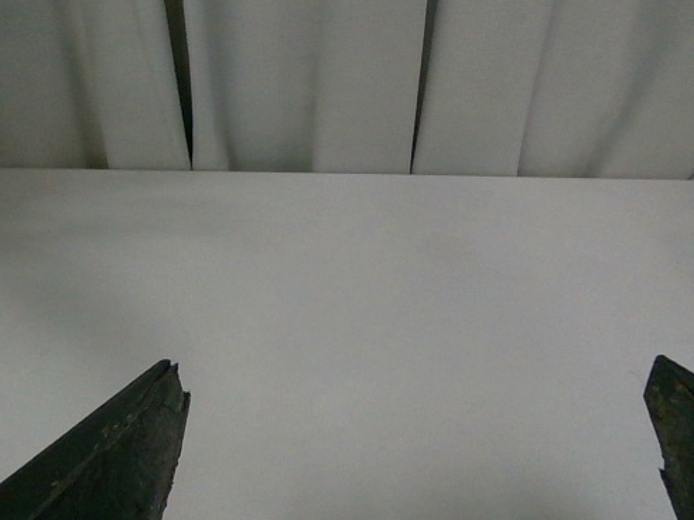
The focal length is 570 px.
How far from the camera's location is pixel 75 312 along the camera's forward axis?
0.391 metres

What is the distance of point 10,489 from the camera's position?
0.218 feet

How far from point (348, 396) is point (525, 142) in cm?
33.5

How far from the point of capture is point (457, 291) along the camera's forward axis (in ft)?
1.408

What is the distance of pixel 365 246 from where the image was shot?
47.4 centimetres

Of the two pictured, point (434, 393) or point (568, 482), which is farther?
point (434, 393)

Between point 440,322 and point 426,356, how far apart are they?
37 mm

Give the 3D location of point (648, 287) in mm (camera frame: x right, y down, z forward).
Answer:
(240, 22, 444)

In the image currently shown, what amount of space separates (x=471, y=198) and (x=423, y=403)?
0.260 metres

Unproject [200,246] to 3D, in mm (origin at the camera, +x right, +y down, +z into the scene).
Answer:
(-121, -11, 466)

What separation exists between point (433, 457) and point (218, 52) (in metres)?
0.370

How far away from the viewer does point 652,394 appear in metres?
0.095

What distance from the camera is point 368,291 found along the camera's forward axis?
42.5 cm

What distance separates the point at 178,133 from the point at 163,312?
0.205m

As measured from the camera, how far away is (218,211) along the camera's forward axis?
0.510 m

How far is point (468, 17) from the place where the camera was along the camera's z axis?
0.458 meters

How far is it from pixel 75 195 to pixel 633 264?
0.495 metres

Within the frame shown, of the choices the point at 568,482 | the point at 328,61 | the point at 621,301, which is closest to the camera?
the point at 568,482

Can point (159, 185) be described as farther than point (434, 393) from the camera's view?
Yes

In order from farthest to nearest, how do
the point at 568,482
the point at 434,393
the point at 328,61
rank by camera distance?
the point at 328,61, the point at 434,393, the point at 568,482

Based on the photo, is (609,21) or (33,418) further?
(609,21)

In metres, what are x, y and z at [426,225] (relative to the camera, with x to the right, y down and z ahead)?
(0.070, -0.031, 0.502)

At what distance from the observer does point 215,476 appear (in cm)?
29.3
